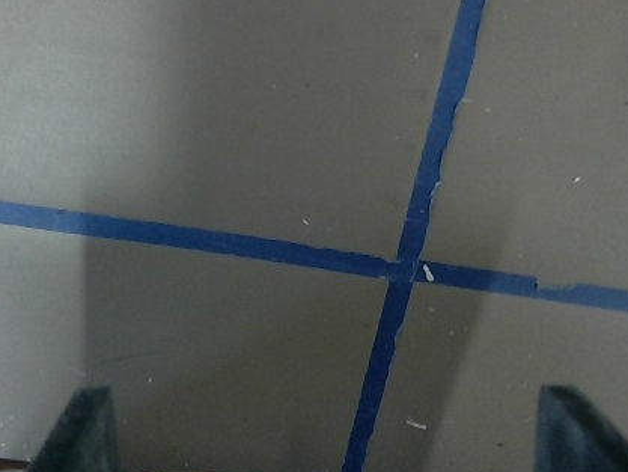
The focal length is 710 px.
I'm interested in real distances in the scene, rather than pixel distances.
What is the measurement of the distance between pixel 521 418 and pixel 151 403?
6.50 inches

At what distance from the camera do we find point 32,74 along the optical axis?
25.2 cm

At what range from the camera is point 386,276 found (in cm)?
29.0

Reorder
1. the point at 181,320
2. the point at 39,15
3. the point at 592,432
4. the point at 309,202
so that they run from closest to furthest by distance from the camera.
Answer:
1. the point at 592,432
2. the point at 39,15
3. the point at 309,202
4. the point at 181,320

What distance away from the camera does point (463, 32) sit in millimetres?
251

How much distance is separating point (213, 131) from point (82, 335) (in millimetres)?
108

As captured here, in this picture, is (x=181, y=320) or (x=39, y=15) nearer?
(x=39, y=15)

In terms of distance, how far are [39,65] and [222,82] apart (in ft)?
0.22

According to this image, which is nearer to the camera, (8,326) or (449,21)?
(449,21)

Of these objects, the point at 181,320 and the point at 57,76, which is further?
the point at 181,320

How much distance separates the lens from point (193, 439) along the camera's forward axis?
32.1 centimetres

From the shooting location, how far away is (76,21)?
24.5 cm

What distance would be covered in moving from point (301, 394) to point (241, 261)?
0.07 meters

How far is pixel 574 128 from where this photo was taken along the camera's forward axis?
266 millimetres

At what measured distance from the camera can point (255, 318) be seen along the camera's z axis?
0.30 m

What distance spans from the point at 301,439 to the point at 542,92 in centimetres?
18.1

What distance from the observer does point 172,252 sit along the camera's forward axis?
0.926 feet

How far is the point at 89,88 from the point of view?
0.835 feet

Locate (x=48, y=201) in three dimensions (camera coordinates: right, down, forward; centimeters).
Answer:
(-10.4, -1.4, 27.2)

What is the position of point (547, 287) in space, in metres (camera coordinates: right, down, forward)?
(0.095, 0.021, 0.294)

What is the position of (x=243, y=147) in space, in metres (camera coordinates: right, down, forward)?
(-0.027, -0.034, 0.265)

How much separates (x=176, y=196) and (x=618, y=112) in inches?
6.62

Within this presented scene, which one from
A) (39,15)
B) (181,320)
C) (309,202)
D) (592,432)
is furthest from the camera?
(181,320)
